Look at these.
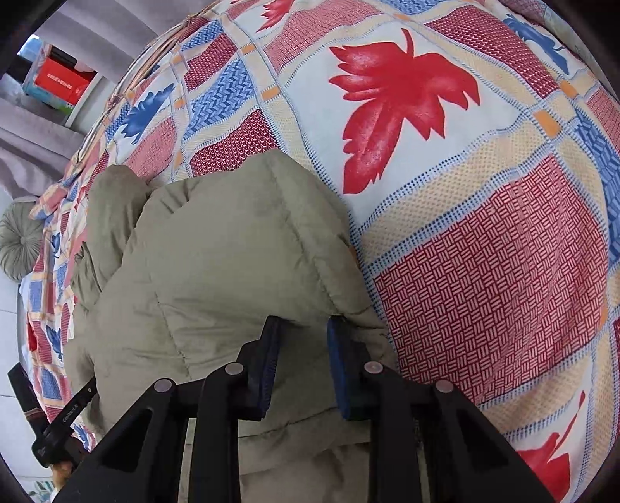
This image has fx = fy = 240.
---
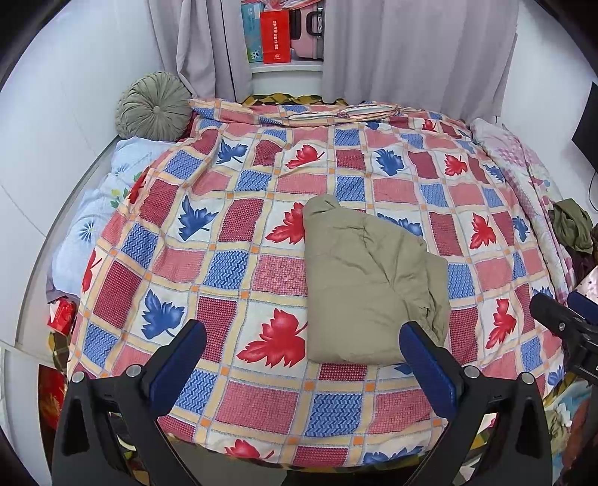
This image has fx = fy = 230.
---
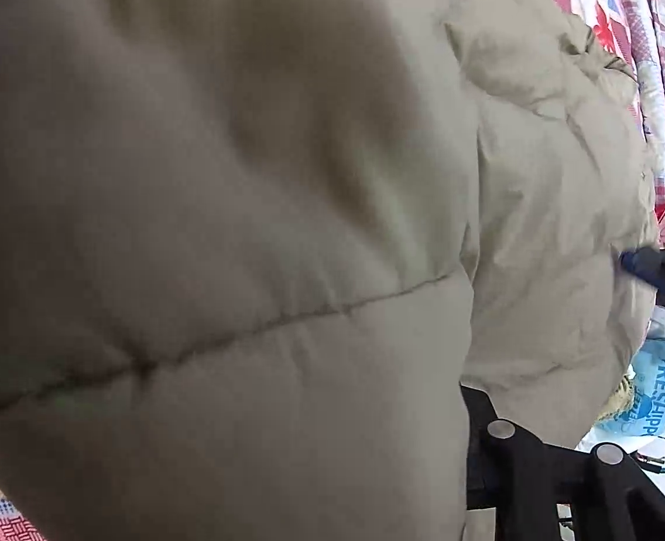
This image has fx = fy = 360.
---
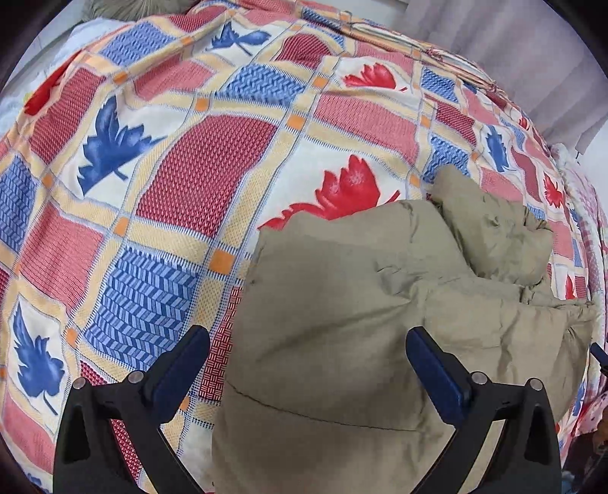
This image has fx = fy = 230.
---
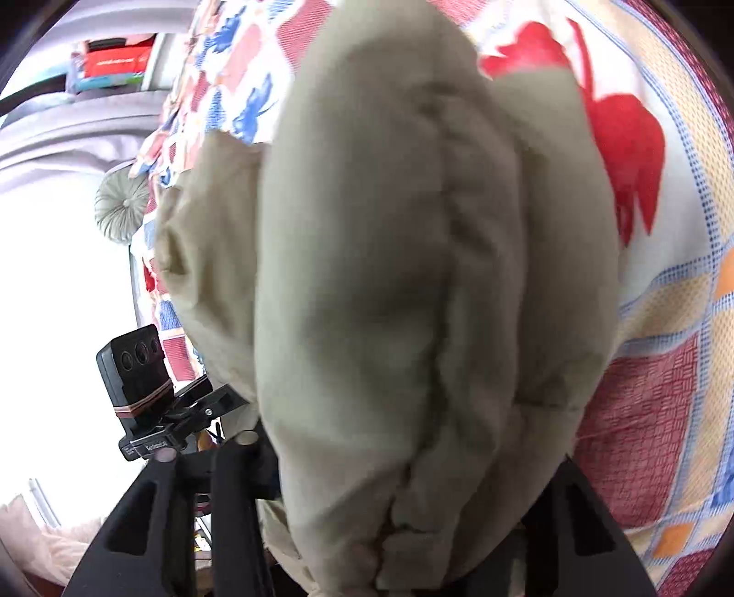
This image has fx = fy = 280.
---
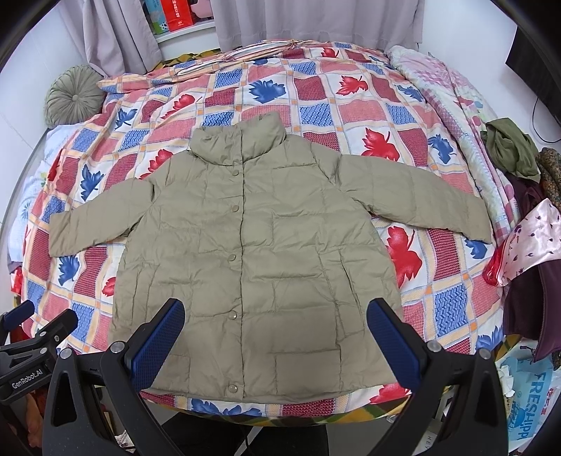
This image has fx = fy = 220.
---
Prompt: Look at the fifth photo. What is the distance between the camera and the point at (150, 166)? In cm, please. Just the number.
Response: 71.6

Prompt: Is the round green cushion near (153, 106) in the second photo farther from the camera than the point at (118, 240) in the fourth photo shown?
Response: Yes.

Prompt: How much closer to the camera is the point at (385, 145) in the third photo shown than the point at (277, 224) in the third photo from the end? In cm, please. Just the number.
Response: 11.9

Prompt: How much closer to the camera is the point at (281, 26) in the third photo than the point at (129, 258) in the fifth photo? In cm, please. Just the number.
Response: 84.7

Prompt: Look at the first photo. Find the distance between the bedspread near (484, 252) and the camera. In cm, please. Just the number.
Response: 8.3

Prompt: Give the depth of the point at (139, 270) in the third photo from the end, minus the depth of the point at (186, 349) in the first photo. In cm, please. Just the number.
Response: 4.1

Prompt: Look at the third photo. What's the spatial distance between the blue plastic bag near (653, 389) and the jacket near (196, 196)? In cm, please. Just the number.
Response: 121.6

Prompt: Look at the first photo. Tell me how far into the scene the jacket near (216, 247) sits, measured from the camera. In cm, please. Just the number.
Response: 10.7

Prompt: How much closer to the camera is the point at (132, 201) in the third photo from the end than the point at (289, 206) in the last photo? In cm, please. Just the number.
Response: 23.2

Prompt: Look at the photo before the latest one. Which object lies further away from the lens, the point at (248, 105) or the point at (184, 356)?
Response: point at (184, 356)

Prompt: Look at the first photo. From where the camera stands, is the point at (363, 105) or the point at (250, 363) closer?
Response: point at (250, 363)

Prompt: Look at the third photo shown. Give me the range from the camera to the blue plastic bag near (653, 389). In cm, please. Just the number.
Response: 71.0

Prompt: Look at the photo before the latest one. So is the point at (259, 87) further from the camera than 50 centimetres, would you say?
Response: No.

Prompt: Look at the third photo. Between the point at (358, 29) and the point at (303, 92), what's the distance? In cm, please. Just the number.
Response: 2.2

